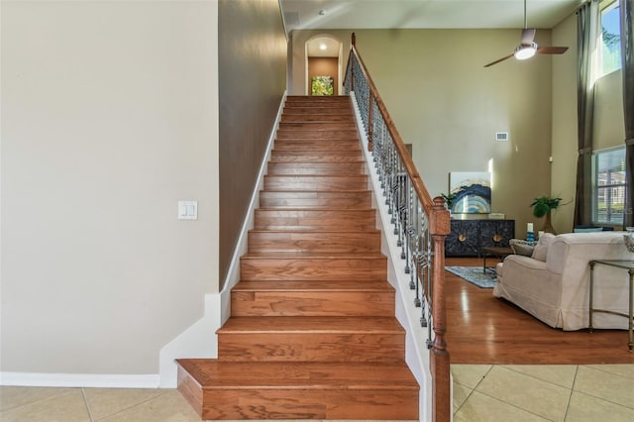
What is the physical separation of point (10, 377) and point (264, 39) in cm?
383

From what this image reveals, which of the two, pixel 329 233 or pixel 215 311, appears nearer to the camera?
pixel 215 311

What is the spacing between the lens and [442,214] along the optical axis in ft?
4.87

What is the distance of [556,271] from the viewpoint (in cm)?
267

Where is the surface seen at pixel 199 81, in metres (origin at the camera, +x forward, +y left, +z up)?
(1.93, 0.77, 0.84)

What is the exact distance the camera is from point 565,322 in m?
2.65

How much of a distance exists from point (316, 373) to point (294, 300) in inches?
20.4

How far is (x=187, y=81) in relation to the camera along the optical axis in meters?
1.92

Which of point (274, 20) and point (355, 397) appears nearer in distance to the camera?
point (355, 397)

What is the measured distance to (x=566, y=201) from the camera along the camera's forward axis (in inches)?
260

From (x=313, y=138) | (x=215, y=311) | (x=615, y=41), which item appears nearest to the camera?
(x=215, y=311)

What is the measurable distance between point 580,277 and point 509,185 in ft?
17.0

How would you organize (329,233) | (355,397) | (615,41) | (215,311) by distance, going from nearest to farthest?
(355,397) < (215,311) < (329,233) < (615,41)

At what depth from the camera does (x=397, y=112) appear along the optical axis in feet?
23.5

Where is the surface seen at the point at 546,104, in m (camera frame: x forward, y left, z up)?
(7.10, -5.51, 2.56)

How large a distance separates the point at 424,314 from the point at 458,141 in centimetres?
641

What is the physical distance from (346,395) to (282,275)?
99 cm

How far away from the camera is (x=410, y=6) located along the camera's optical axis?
646 centimetres

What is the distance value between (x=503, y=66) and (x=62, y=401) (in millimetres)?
9260

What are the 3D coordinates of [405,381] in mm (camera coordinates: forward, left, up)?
(1601, -480, -925)

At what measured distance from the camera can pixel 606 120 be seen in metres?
5.61

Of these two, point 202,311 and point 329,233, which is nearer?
point 202,311

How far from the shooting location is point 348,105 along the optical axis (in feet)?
17.8
